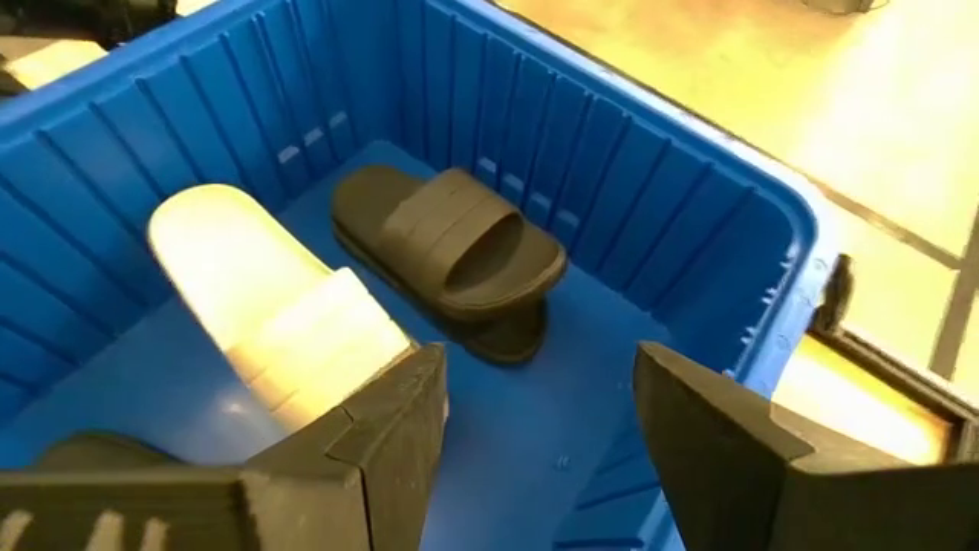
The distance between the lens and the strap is 0.35 metres.
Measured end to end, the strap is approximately 0.09 metres.
